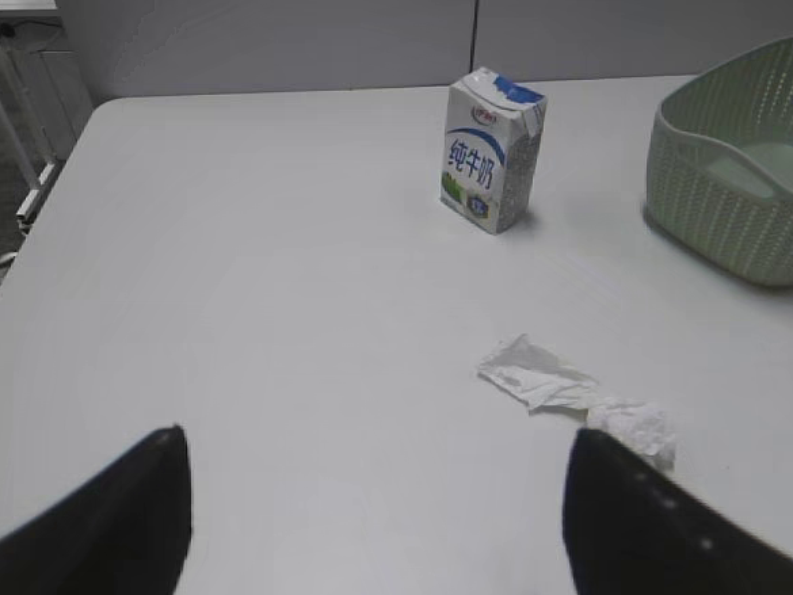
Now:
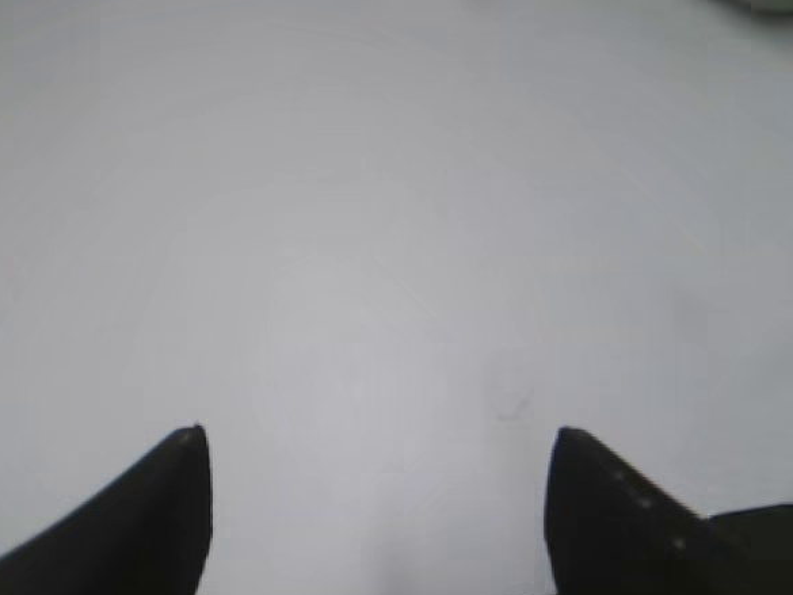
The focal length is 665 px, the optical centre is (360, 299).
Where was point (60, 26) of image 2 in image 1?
[154, 211]
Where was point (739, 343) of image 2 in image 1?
hidden
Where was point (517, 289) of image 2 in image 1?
[538, 473]
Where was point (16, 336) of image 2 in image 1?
[51, 461]
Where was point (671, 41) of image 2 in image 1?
[679, 276]
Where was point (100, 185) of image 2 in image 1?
[160, 336]
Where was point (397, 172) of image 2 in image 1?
[429, 355]
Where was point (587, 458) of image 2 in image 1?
on the gripper
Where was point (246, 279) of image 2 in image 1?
[277, 433]
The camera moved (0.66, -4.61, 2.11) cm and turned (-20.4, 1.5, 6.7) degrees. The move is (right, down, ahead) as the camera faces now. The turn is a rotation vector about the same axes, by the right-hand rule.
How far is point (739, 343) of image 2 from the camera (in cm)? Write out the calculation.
Same point in image 1: hidden, so can't triangulate
Depth ≈ 35.3 cm
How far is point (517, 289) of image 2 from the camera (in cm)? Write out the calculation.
Same point in image 1: (538, 473)
Lens distortion: small
Without the rotation = (538, 473) rotated by (20.4, -1.5, -6.7) degrees = (520, 212)
Disparity in y = 212 - 289 = -77 px
Pixels from centre = 212 - 299 = -87 px
Depth = (focal length × move down - pixels from centre × move ahead) / disparity = (665 × (-4.61) - (-87) × 2.11) / (-77) = (-3065.65 - (-183.57)) / (-77) = -2882.08 / (-77) = 37.4 cm
